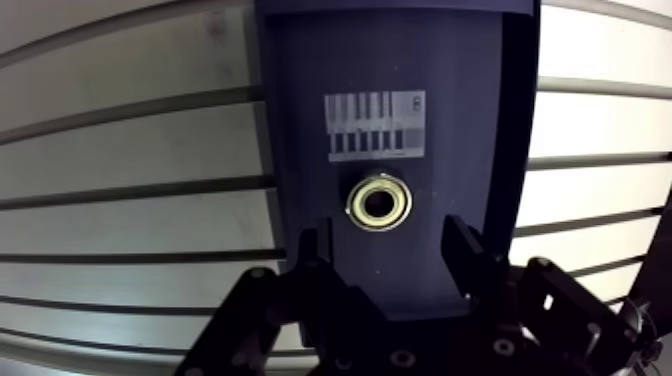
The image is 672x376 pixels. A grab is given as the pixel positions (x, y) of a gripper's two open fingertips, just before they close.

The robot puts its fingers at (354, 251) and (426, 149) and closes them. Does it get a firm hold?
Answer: Yes

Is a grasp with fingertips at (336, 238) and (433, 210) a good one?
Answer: No

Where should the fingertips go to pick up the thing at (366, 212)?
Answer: [[326, 213], [427, 182]]

